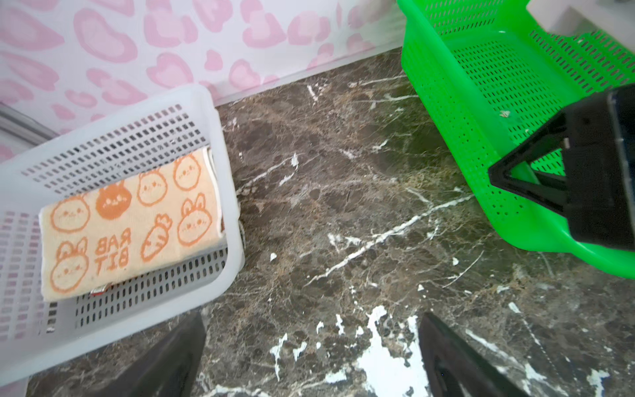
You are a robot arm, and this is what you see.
Q1. If the arm reached for the image centre instead of the orange bunny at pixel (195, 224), which way would it need to shift to reach the orange bunny, right or left?
A1. Left.

Q2. Where would the white basket at pixel (157, 130) land, top or bottom, once the image is given a quarter-turn clockwise?
A2. Top.

